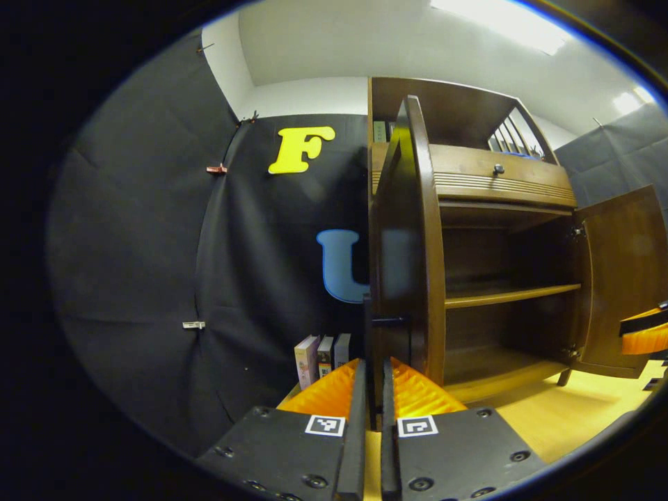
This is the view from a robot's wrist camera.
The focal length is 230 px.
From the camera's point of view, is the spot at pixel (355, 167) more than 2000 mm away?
no
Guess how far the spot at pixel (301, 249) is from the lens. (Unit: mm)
877
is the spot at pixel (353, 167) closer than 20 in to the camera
no
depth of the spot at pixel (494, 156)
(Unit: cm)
39
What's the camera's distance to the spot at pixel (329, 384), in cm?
10
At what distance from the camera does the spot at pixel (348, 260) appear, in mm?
887
